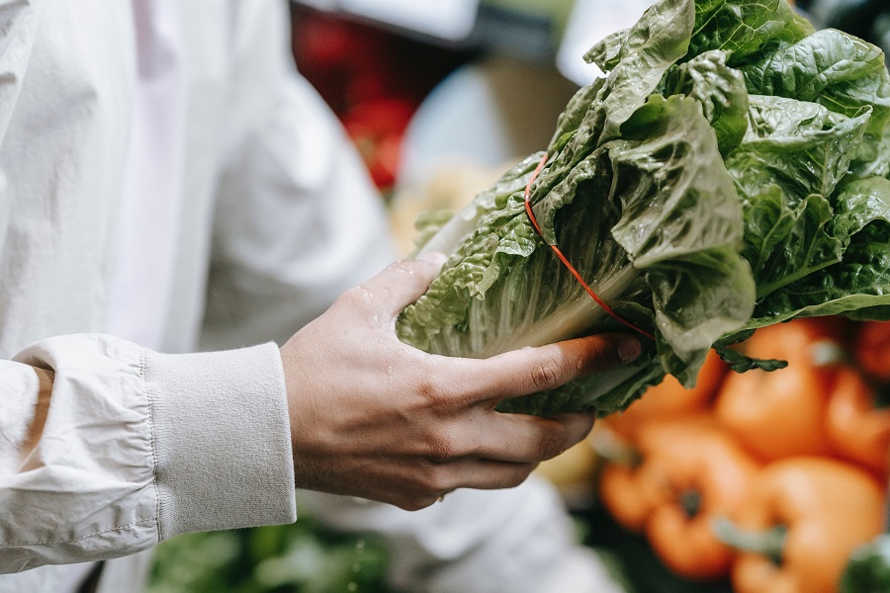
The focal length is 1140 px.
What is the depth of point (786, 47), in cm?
48.7
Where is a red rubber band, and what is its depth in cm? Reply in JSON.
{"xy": [567, 261], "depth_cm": 50.7}
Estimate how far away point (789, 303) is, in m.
0.496
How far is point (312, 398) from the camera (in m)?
0.481
